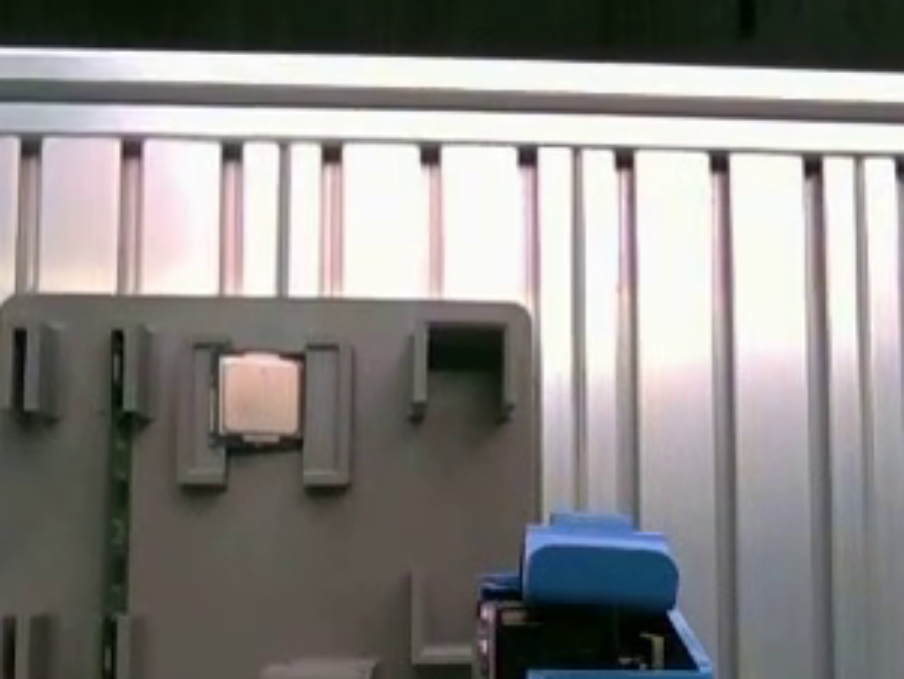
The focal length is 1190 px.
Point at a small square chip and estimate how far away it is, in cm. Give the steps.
Location: (250, 395)
Edge pixels: (259, 353), (259, 446)
Size in pixels = 446 − 353 = 93 px
Physical size ≈ 3.5 cm
Distance from the camera = focal length × physical size ÷ size in pixels = 1190 × 3.5 ÷ 93 = 44.8 cm
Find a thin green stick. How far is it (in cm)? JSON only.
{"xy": [112, 530], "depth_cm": 44.7}
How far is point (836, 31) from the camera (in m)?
1.365
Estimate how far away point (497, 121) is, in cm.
48.4
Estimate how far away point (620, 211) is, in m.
0.489
